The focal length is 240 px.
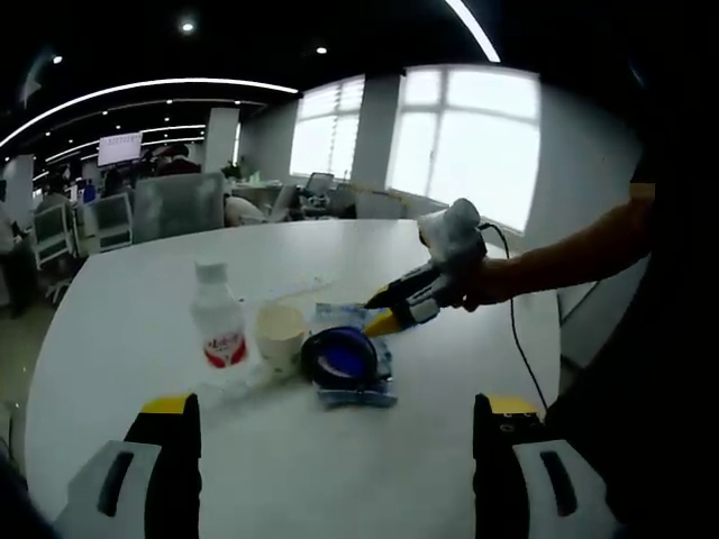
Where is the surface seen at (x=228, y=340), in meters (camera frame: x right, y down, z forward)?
(-0.124, 0.057, 0.216)

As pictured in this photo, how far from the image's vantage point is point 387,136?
2.68m

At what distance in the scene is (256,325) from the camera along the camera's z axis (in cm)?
27.7

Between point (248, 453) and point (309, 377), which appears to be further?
point (309, 377)

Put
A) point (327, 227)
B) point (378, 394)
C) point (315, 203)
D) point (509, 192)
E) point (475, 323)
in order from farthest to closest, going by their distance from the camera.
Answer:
point (315, 203)
point (509, 192)
point (327, 227)
point (475, 323)
point (378, 394)

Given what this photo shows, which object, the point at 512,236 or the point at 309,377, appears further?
the point at 512,236

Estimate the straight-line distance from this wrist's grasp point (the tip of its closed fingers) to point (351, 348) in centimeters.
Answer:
23.7

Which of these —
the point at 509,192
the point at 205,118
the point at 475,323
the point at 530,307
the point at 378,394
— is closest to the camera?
the point at 378,394

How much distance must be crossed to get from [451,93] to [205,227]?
285.6cm

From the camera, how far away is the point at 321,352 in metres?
0.34

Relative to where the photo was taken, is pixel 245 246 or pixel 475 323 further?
pixel 245 246

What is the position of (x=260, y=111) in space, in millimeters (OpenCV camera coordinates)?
(-2346, -4483, 4660)

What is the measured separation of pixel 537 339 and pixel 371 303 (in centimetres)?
45.1

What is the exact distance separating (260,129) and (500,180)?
563.0cm

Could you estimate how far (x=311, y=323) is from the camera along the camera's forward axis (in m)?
0.41

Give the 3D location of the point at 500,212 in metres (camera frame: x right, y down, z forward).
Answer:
(1.502, -0.719, 1.969)

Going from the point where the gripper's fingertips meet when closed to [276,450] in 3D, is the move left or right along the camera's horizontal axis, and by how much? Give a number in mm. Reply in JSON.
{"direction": "left", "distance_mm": 79}

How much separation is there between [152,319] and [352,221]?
36.27 inches

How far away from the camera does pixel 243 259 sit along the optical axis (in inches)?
24.47

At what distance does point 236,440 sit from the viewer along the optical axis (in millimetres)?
208

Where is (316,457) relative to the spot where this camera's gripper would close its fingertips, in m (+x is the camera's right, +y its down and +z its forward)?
(-0.035, 0.139, 0.086)

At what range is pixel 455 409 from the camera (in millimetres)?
278

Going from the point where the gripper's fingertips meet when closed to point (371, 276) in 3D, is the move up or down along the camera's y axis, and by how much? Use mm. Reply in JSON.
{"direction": "up", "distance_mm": 70}

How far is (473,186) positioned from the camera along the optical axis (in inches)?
83.69

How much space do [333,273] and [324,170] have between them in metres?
3.67

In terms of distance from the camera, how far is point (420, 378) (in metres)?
0.33

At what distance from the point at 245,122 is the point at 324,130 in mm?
3313
